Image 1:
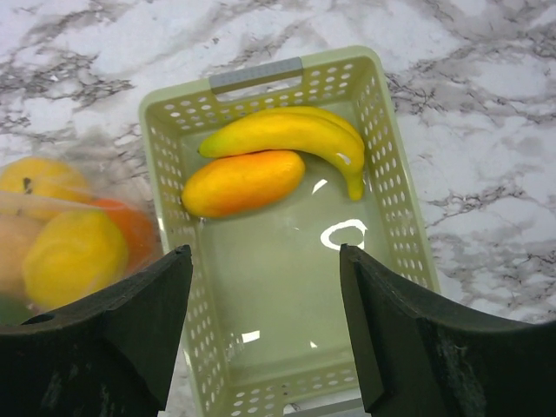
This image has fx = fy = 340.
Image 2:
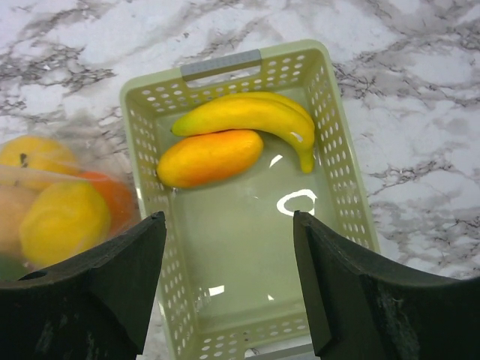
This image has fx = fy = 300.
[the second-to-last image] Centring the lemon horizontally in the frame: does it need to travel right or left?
right

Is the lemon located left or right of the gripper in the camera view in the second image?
left

